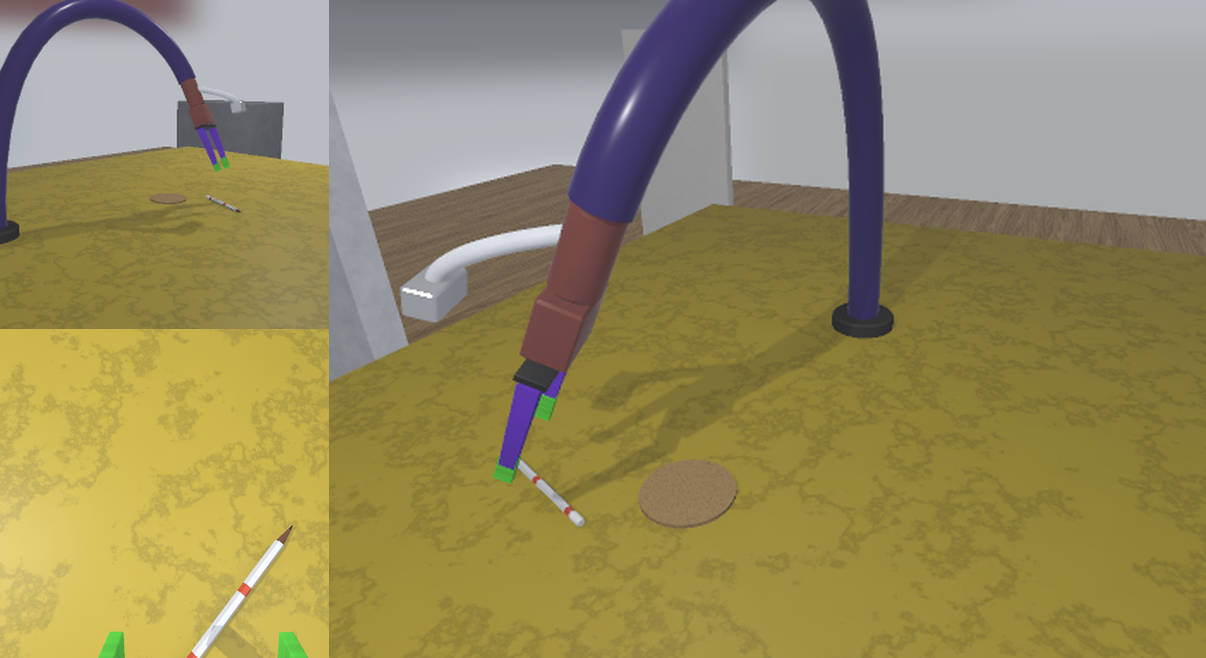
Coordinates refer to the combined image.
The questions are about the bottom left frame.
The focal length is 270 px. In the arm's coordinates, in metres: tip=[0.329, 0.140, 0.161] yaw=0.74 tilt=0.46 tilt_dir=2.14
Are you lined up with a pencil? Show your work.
Pencil: pixel (229, 609)
Going straight down, the gripper lands at: (186, 618)
Gap right in the picture ≈ 0.031 m
Gap up in the picture ≈ 0.007 m
Picture right, in the arm's axes = (cos(yaw), sin(yaw)) = (cos(0.74), sin(0.74)) = (0.738, 0.674)
Picture up, in the arm's axes = (-sin(yaw), cos(yaw)) = (-0.674, 0.738)
Move = gap right * picture right + gap up * picture up = 0.031 * (0.738, 0.674) + 0.007 * (-0.674, 0.738) = (0.018, 0.026) m
New position = tip + move = (0.329, 0.140) + (0.018, 0.026) = (0.347, 0.166) m
Length of the move = sqrt(0.018^2 + 0.026^2) = 0.032 m
Lined up (within 0.02 m)? 0.032 >= 0.02, so no
